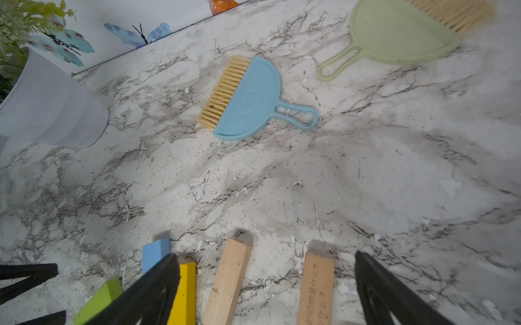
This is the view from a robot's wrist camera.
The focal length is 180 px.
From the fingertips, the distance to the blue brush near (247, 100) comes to 7.7 inches.
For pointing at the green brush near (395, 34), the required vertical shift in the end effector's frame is up.
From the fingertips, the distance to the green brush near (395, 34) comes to 10.1 inches.
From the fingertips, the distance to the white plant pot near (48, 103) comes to 14.3 inches.
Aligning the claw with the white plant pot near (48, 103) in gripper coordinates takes 11.9 inches left and 1.6 inches up.
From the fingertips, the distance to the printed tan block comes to 3.4 inches.
